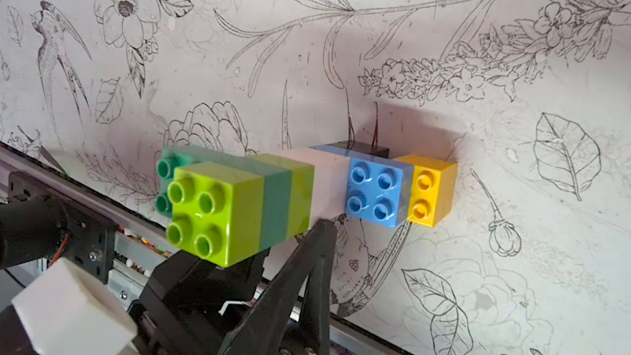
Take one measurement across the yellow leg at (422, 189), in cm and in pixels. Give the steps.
Physical size ≈ 3.8 cm
Endpoints: (417, 223), (427, 157)
Apparent size = √((427 - 417)² + (223 - 157)²) = 67 px
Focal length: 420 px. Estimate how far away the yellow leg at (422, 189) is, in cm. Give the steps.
Depth = focal length × physical size / apparent size = 420 × 3.8 / 67 = 23.8 cm
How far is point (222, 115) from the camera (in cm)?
36.0
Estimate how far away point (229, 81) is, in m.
0.353
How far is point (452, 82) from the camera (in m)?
0.267
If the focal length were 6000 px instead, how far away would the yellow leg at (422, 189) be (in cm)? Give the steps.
Depth = focal length × physical size / apparent size = 6000 × 3.8 / 67 = 340.3 cm
